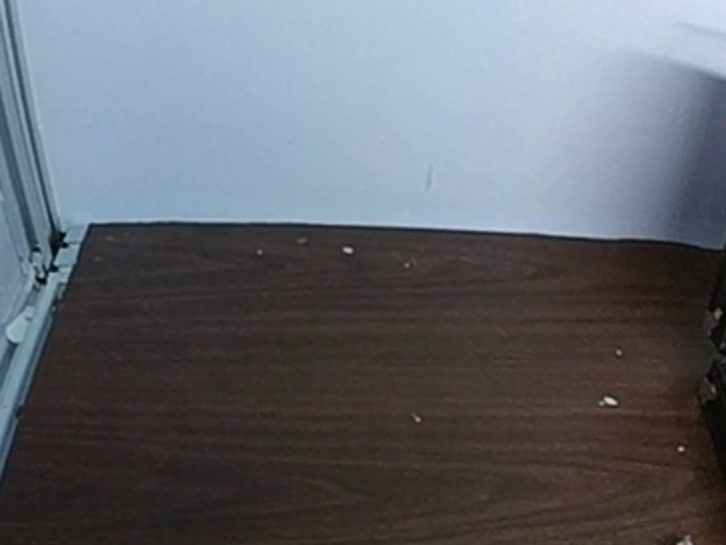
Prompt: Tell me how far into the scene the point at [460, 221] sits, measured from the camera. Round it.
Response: about 54 centimeters

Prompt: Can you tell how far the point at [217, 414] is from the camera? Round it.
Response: about 37 centimeters

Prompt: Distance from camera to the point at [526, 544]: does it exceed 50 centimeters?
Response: no

